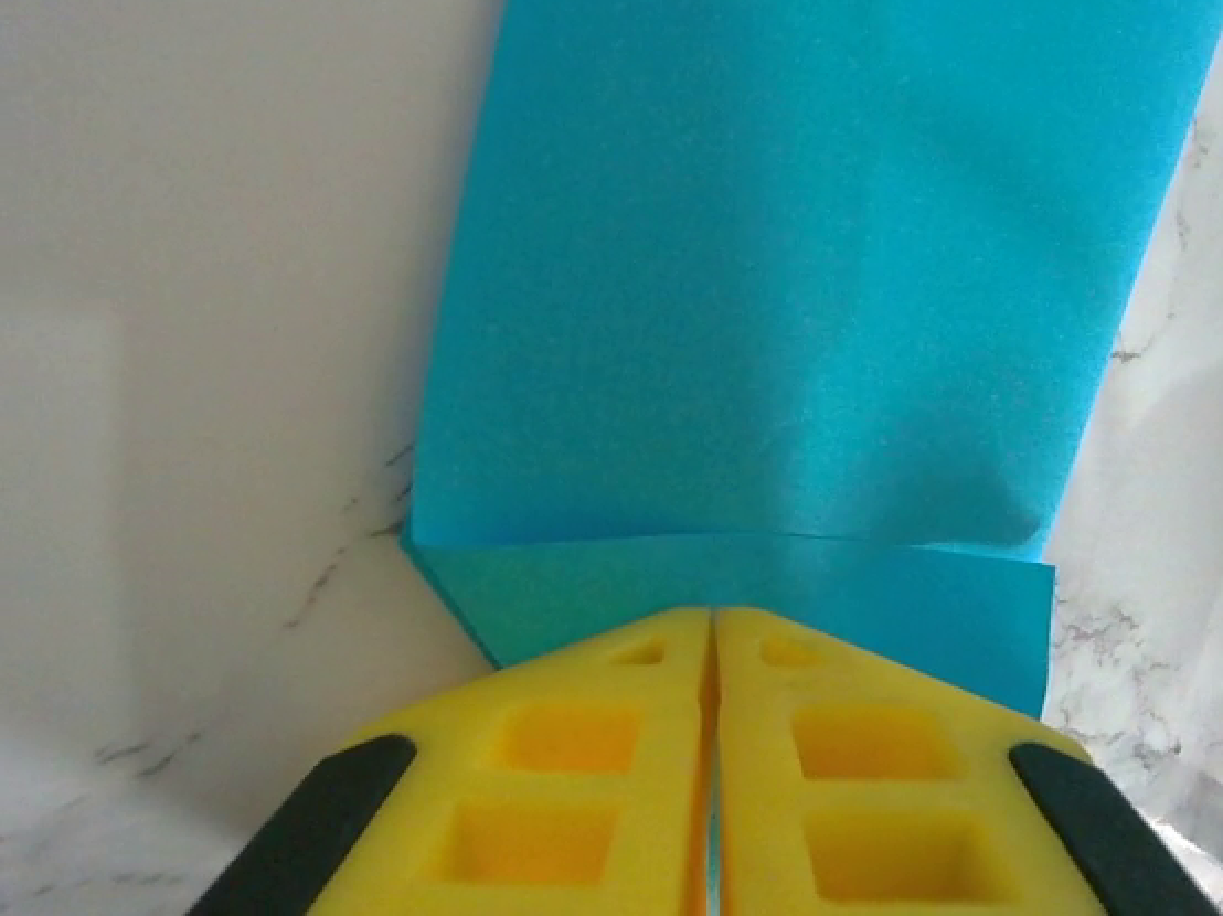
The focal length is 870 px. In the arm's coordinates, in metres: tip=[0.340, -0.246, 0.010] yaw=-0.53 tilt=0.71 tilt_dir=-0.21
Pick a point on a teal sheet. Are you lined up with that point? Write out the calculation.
Teal sheet: at (837, 232)
Where the gripper would land if lowered straight down: (712, 651)
Offset right in the image ≈ 0.014 m
Offset up in the image ≈ 0.045 m
Image right, in the arm's axes = (cos(yaw), sin(yaw)) = (cos(-0.53), sin(-0.53)) = (0.863, -0.506)
Image up, in the arm's axes = (-sin(yaw), cos(yaw)) = (0.506, 0.863)
Move = offset right * image right + offset up * image up = 0.014 * (0.863, -0.506) + 0.045 * (0.506, 0.863) = (0.035, 0.032) m
Target = tip + move = (0.340, -0.246) + (0.035, 0.032) = (0.375, -0.214) m
Length of the move = sqrt(0.035^2 + 0.032^2) = 0.047 m
Lined up (within 0.02 m)? 0.047 >= 0.02, so no
